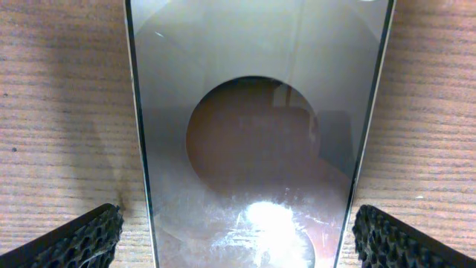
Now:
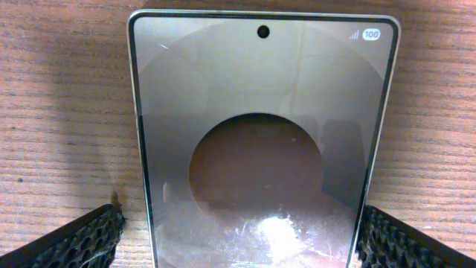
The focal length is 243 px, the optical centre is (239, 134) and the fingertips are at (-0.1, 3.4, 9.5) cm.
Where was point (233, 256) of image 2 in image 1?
[230, 224]
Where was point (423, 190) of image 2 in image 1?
[416, 159]
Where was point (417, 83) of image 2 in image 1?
[412, 51]
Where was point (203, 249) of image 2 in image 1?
[200, 217]
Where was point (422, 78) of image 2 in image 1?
[418, 45]
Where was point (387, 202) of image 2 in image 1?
[381, 172]
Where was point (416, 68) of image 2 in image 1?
[412, 35]
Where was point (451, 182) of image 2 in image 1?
[443, 151]
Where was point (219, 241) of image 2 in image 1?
[216, 209]
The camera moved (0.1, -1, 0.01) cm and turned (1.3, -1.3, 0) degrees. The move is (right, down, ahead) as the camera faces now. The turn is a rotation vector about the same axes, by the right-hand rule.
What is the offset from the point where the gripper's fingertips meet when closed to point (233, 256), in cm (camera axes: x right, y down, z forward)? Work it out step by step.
Same point in image 1: (230, 224)
Lens distortion: small
With the camera's turn undone = (230, 224) rotated by (-1.3, 1.3, 0) degrees = (235, 230)
Parallax in y = 230 - 256 = -26 px
Pixels from centre = 230 - 134 = 96 px
Depth = (focal length * move down - pixels from centre * move ahead) / parallax = (243 * (-1) - 96 * 0.01) / (-26) = (-243 - 0.96) / (-26) = -243.96 / (-26) = 9.4 cm
Right of the camera = (x - centre x) * depth / focal length = (233 - 239) * 9.4 / 243 = -0.2 cm
Down from the camera = (y - centre y) * depth / focal length = (256 - 134) * 9.4 / 243 = 4.7 cm
Offset = (right, down, depth) - fingertips = (-0.2, 4.7, 9.4) - (-0.1, 3.4, 9.5) = (-0.1, 1.3, -0.1) cm
Between the fingers? maybe
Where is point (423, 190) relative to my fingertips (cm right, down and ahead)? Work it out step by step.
Same point in image 1: (416, 159)
Lens distortion: small
With the camera's turn undone = (416, 159) rotated by (-1.3, 1.3, 0) degrees = (425, 165)
Parallax in y = 165 - 190 = -25 px
Pixels from centre = 165 - 134 = 31 px
Depth = (focal length * move down - pixels from centre * move ahead) / parallax = (243 * (-1) - 31 * 0.01) / (-25) = (-243 - 0.31) / (-25) = -243.31 / (-25) = 9.7 cm
Right of the camera ≈ 7.5 cm
Down from the camera ≈ 2.3 cm
Offset = (right, down, depth) - fingertips = (7.5, 2.3, 9.7) - (-0.1, 3.4, 9.5) = (7.6, -1.1, 0.2) cm
Between the fingers? no
